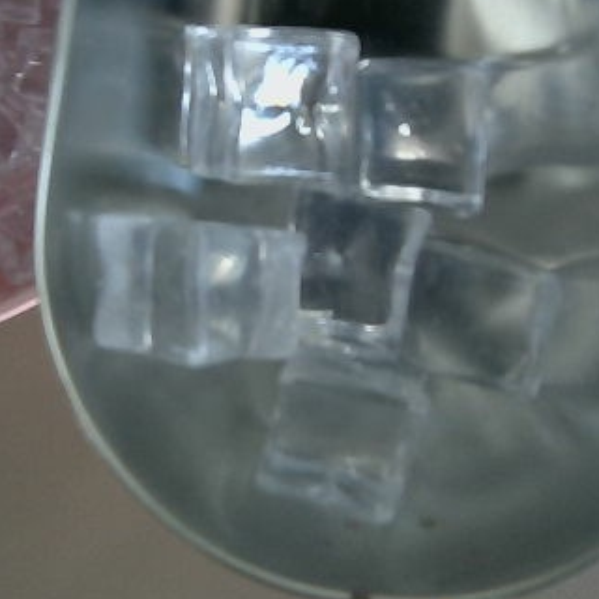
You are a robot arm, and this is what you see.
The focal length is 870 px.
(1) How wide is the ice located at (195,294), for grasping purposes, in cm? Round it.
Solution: 3
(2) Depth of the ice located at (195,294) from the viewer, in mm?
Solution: 132
